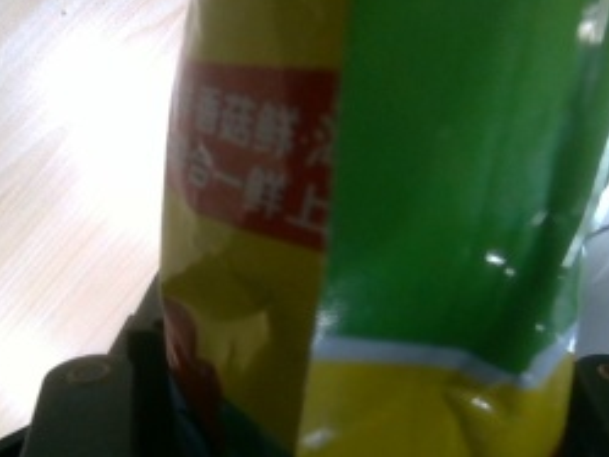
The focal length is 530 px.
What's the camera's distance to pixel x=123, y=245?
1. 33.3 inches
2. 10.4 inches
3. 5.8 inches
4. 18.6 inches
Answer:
4
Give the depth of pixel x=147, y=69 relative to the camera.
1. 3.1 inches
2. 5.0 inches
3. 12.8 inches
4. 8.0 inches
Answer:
3
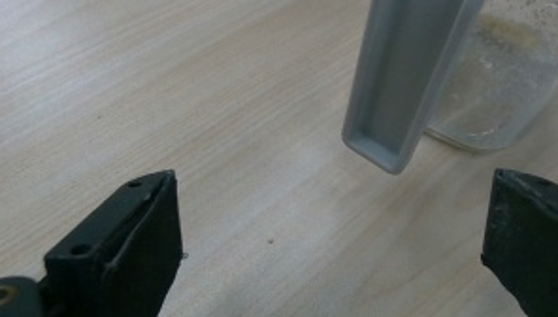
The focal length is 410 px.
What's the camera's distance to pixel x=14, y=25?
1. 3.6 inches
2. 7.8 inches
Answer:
2
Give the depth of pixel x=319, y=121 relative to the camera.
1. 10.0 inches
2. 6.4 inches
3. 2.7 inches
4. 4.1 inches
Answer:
2
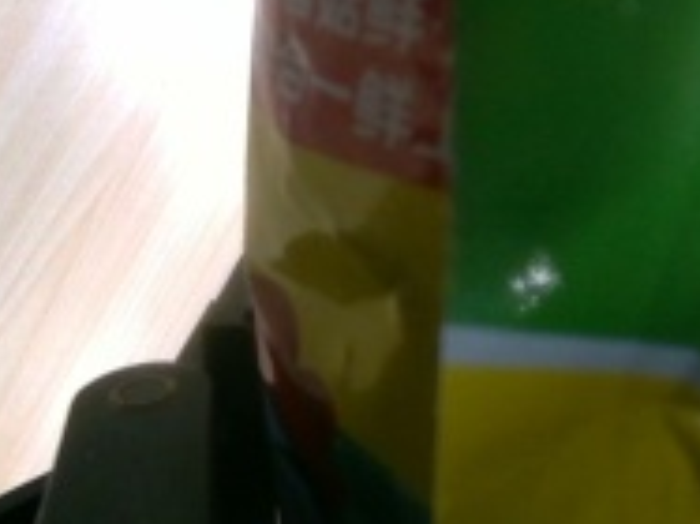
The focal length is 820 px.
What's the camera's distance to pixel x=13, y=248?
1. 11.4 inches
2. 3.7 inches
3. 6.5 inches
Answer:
1
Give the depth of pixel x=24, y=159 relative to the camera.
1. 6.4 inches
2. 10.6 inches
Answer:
2
